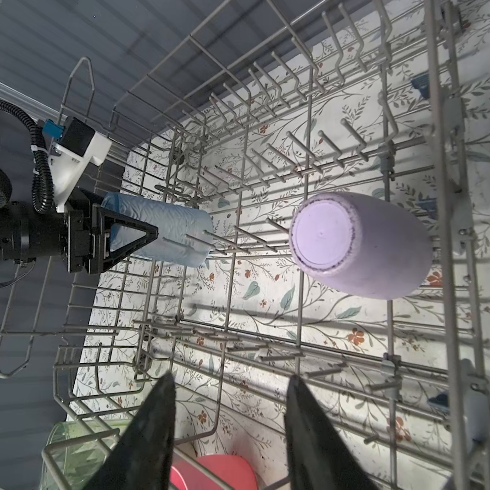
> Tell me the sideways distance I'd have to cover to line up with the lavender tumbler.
Taken left-right from the claw, the lavender tumbler is located 7.5 cm right.
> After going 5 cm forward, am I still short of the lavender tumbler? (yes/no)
Yes.
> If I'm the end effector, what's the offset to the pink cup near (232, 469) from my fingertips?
The fingertips will meet the pink cup near (232, 469) after a gripper-frame move of 0.1 cm left, 27.8 cm down and 11.1 cm forward.
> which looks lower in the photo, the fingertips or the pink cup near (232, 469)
The pink cup near (232, 469) is lower in the photo.
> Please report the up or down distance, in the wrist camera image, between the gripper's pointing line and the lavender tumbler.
The vertical component of the lavender tumbler's offset from the gripper axis, in the wrist image, is 0.2 cm up.
